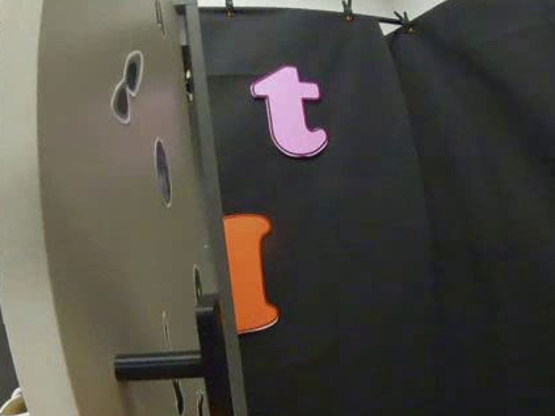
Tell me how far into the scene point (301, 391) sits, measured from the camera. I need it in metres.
Looks like 0.956 metres.

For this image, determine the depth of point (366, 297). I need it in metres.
Looks like 1.040 metres.

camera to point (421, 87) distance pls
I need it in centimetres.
Maybe 118.3 centimetres.

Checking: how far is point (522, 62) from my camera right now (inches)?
I'd estimate 34.9 inches.

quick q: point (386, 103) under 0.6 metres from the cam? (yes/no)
No

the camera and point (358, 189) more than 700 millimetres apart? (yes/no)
Yes

